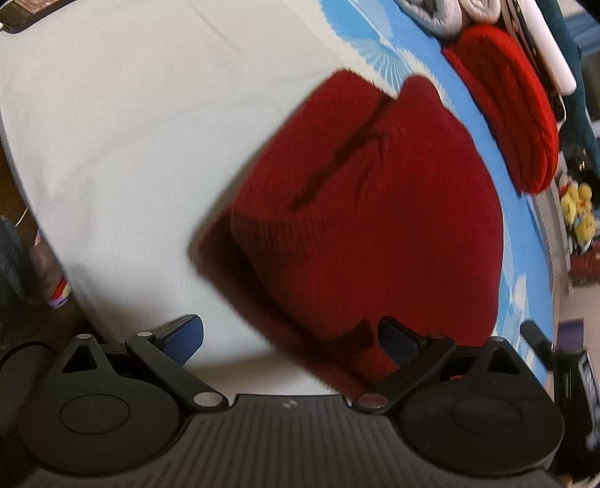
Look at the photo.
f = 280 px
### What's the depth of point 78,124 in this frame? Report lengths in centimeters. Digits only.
12.6

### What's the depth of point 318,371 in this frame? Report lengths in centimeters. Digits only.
18.8

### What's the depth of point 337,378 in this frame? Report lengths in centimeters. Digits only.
18.8

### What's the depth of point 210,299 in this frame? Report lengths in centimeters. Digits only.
16.2

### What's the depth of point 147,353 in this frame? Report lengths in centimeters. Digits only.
7.9

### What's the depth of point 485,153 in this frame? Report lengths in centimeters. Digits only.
54.5

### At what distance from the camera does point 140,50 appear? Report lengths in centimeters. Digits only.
15.2

